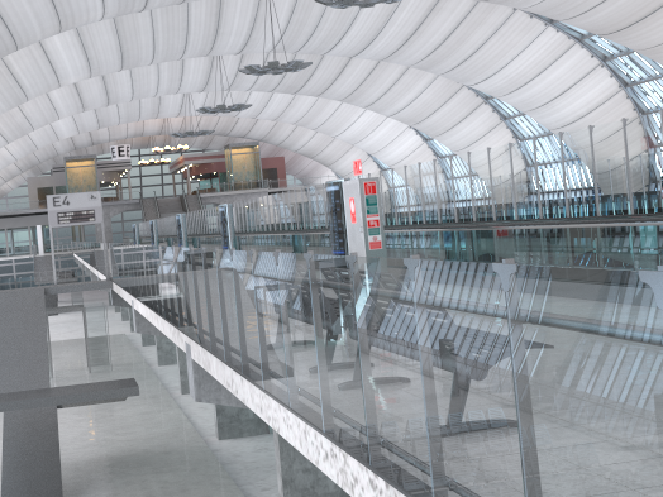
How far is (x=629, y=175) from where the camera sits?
50.3ft

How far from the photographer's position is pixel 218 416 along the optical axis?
109 ft

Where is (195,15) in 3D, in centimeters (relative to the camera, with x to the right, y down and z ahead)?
(-765, -1309, 6237)

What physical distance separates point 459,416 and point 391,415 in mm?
926

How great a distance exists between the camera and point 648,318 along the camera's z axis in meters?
2.83

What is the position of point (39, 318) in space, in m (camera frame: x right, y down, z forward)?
(-7.60, 1.82, 28.98)

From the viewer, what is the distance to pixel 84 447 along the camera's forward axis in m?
33.6

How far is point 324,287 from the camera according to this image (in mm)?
6180

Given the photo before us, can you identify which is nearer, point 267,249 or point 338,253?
point 338,253

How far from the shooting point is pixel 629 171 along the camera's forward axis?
1534cm

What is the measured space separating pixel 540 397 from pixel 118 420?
3563 centimetres

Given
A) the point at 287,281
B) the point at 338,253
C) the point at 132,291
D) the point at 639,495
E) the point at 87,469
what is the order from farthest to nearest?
1. the point at 87,469
2. the point at 132,291
3. the point at 338,253
4. the point at 287,281
5. the point at 639,495

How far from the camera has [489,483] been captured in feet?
13.2

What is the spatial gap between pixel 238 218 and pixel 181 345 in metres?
33.3

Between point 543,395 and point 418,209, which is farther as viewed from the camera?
point 418,209

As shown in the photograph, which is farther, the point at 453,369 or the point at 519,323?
the point at 453,369

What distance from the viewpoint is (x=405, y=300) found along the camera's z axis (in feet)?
15.6

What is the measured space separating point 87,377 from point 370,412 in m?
46.3

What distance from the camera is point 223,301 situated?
10067 millimetres

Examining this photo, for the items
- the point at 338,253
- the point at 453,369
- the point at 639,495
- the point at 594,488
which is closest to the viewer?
the point at 639,495

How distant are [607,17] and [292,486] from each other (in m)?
36.3

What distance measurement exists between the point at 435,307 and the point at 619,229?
873 cm

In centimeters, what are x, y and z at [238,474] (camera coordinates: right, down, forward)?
(-237, 574, 2860)
